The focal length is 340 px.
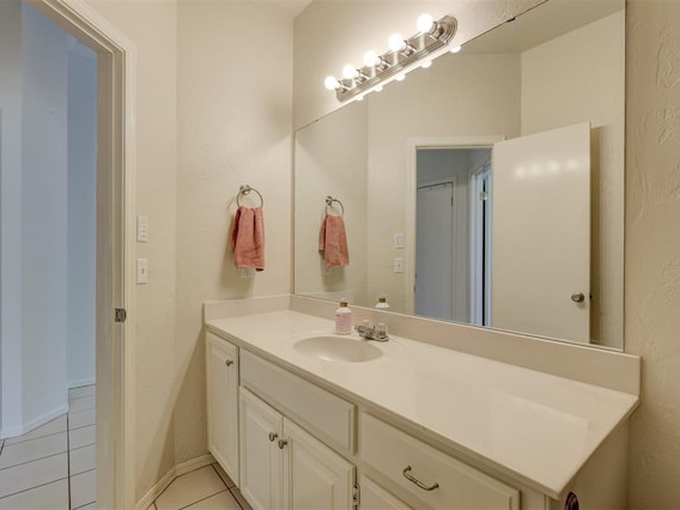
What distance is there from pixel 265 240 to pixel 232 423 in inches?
38.7

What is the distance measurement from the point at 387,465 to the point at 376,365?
33 centimetres

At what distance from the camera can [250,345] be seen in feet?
4.57

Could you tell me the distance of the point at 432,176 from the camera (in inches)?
56.7

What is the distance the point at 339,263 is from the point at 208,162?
89 cm

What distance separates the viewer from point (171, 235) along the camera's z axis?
1.72m

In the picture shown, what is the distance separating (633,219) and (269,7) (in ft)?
7.10

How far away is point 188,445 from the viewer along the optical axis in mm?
1802

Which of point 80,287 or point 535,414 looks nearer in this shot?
point 535,414

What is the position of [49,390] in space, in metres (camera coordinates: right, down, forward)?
(-1.97, 0.93, 2.38)

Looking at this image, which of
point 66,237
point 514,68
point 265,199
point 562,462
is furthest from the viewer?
point 66,237

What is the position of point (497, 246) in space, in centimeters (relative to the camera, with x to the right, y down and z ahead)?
(58, -3, 122)

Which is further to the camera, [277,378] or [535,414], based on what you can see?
[277,378]

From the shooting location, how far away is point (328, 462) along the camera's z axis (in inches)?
39.8

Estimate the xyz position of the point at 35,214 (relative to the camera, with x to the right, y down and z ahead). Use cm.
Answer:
(-199, -26, 229)

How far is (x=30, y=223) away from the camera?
2.26 meters

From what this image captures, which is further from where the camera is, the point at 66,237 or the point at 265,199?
the point at 66,237

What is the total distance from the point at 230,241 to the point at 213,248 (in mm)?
101

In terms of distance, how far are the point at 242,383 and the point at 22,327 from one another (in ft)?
5.68

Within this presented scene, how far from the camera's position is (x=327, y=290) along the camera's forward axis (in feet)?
6.44

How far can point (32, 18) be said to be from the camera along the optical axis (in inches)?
90.7

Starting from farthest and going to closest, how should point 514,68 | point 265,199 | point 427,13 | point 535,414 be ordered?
point 265,199
point 427,13
point 514,68
point 535,414

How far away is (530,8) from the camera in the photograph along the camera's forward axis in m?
1.07
